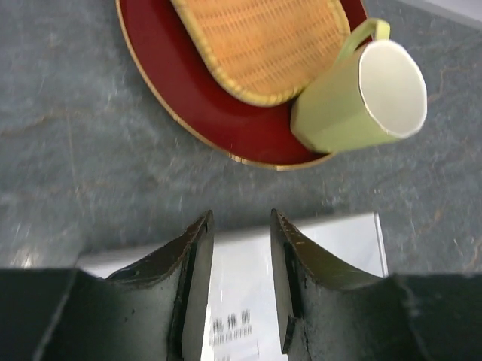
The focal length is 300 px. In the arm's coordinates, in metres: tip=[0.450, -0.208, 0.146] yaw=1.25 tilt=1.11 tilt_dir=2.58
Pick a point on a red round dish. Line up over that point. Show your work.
Red round dish: pixel (253, 134)
Going straight down, the gripper lands at: (180, 225)
Error right in the image: about 0.069 m
Error up in the image: about 0.093 m
Image right, in the arm's axes = (cos(yaw), sin(yaw)) = (cos(1.25), sin(1.25)) = (0.315, 0.949)
Image up, in the arm's axes = (-sin(yaw), cos(yaw)) = (-0.949, 0.315)
Move = error right * image right + error up * image up = 0.069 * (0.315, 0.949) + 0.093 * (-0.949, 0.315) = (-0.067, 0.095) m
New position = tip + move = (0.450, -0.208) + (-0.067, 0.095) = (0.383, -0.113) m
Distance to move = sqrt((-0.067)^2 + 0.095^2) = 0.116 m
Lined up already (within 0.02 m)? 0.116 >= 0.02, so no
